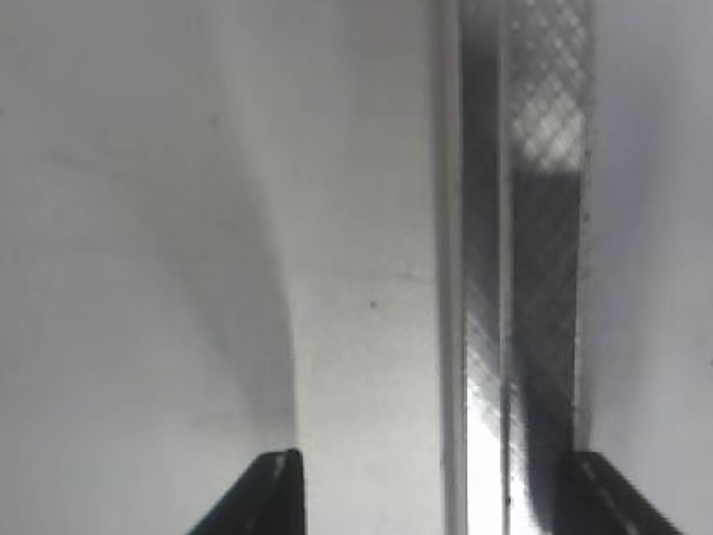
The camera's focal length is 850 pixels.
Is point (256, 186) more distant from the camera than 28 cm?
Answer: No.
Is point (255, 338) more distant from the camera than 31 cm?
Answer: No.
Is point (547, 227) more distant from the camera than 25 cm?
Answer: No.
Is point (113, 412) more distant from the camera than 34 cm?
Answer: No.
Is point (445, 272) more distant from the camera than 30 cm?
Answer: No.
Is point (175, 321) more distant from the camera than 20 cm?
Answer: No.
